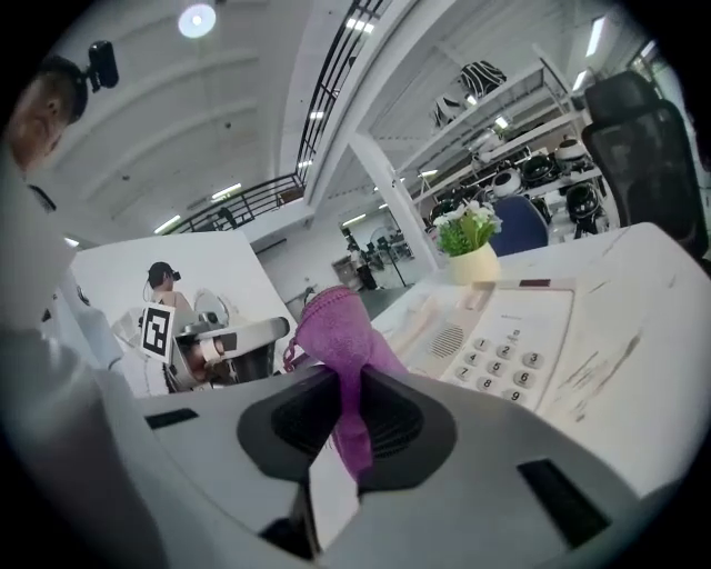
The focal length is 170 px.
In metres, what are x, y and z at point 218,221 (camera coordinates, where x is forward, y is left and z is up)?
(3.552, 3.523, 1.575)

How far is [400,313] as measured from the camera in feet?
1.510

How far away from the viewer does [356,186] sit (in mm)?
4391

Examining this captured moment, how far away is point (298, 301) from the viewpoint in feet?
15.556

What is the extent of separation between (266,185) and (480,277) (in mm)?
5044

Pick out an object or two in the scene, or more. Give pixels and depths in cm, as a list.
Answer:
- purple cloth [333, 321]: 10.4 cm
- desk phone [506, 333]: 13.7 cm

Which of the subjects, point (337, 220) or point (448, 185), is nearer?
point (448, 185)

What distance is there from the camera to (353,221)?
19.439 ft

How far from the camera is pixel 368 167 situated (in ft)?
6.546

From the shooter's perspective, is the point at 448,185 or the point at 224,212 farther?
the point at 224,212

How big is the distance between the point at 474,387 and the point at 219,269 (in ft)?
8.550

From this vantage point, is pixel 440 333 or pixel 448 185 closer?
pixel 440 333

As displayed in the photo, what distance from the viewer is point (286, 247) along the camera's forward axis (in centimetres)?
488.5

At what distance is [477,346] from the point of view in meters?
0.155

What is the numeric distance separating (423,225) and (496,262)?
75.25 inches

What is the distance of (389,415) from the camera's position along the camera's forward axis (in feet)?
0.242

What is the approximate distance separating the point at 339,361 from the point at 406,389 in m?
0.042

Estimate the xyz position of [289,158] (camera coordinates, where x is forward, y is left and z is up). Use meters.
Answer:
(5.588, 2.556, 4.943)
